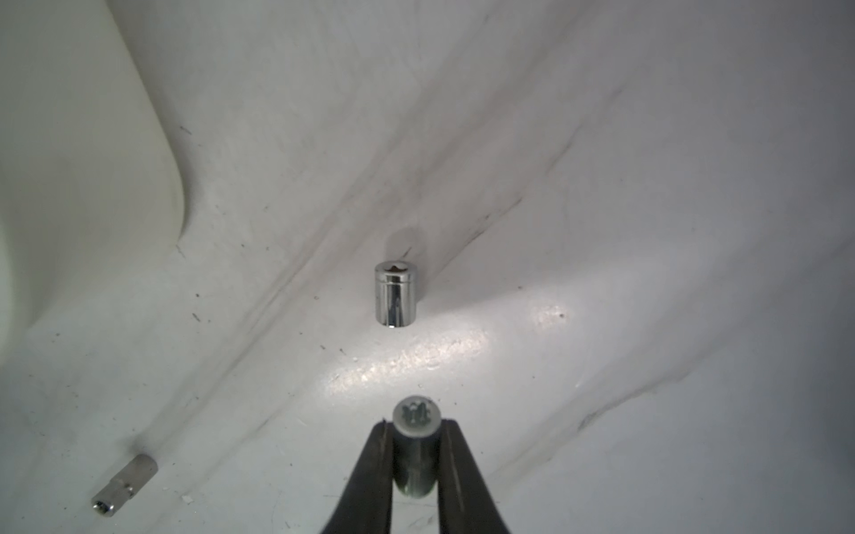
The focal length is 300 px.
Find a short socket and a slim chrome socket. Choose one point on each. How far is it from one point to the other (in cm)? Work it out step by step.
Short socket: at (396, 275), depth: about 11.1 cm
Slim chrome socket: at (123, 486), depth: about 16.7 cm
Difference across the image: about 19.2 cm
Depth difference = 16.7 - 11.1 = 5.6 cm
Distance = sqrt(difference across the image^2 + depth difference^2) = sqrt(19.2^2 + 5.6^2) = 20.0 cm
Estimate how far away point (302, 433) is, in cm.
15.8
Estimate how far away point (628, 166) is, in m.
0.10
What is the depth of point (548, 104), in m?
0.10
